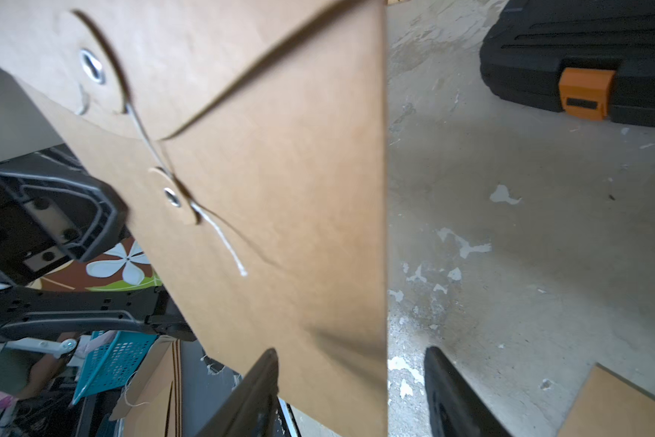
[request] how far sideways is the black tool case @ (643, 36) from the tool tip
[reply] 9.1 in to the right
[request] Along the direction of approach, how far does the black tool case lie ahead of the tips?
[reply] 6.9 in
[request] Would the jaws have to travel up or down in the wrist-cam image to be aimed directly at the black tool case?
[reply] up
